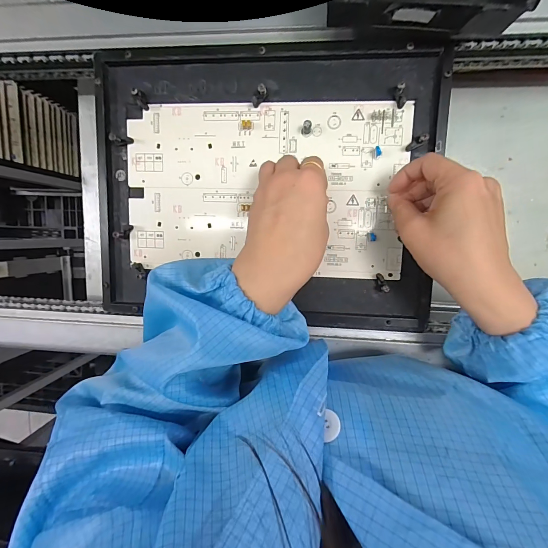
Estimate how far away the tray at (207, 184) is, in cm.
32.0
